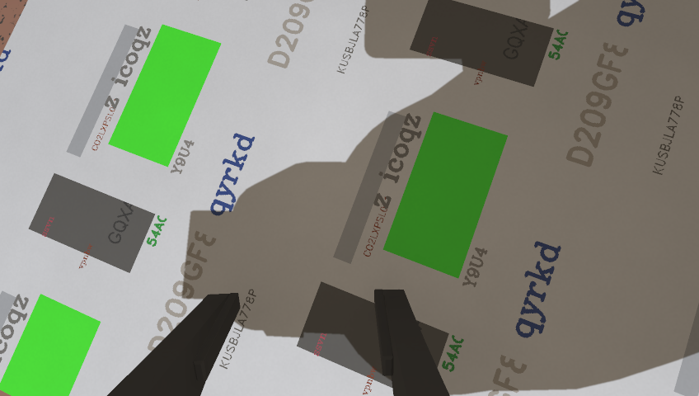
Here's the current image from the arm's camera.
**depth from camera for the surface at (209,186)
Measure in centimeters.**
11.5 cm.

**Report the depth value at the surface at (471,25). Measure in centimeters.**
11.3 cm.

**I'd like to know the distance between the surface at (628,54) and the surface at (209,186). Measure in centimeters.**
13.0 cm.

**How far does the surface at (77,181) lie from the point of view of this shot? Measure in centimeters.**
11.9 cm.

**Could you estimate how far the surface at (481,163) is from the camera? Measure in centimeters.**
10.7 cm.

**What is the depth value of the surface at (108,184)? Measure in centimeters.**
11.8 cm.

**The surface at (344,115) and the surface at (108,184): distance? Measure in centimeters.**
7.8 cm.

